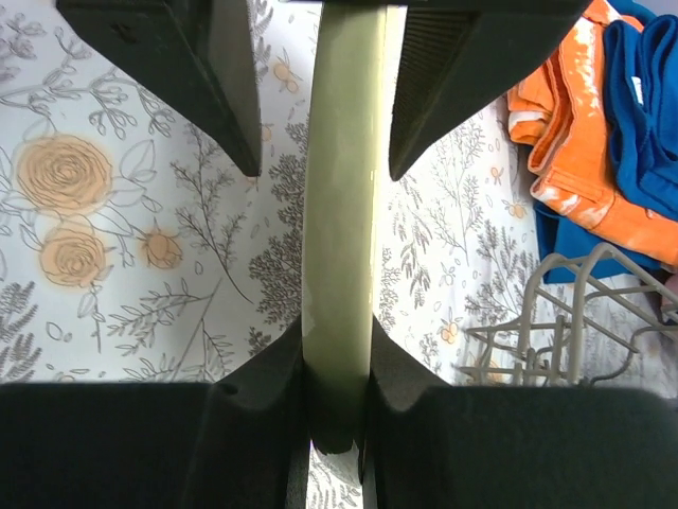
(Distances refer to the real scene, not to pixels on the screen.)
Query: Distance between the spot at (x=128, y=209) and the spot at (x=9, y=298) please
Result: Approx. 64 mm.
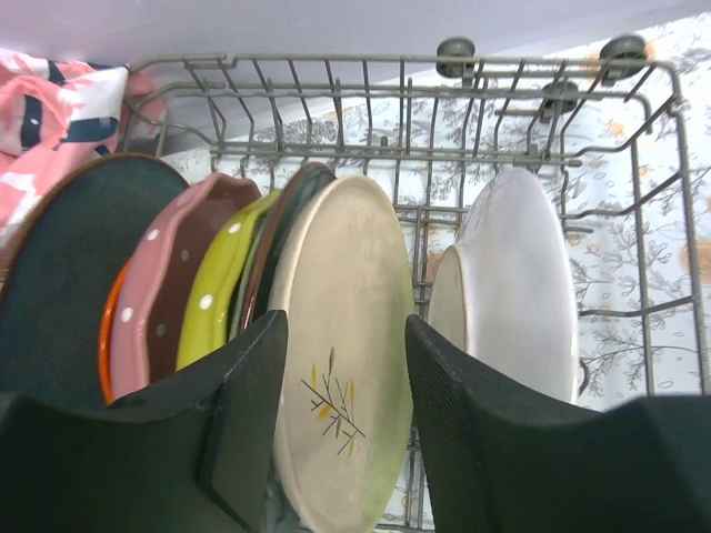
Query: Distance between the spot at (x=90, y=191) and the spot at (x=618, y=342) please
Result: Approx. 388 mm.
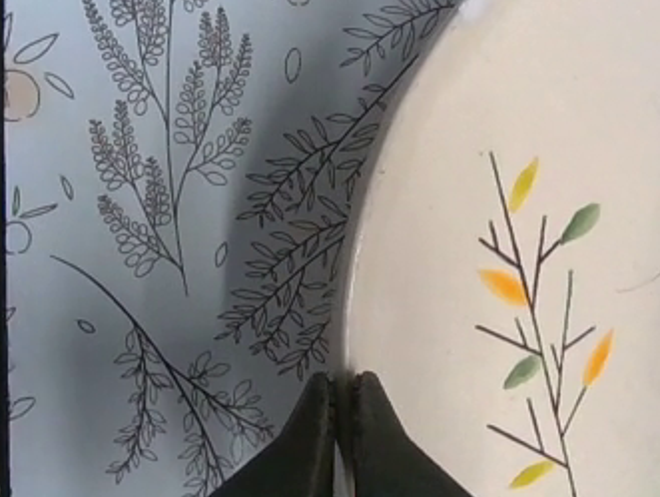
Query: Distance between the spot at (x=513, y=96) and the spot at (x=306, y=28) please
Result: Approx. 51 mm.
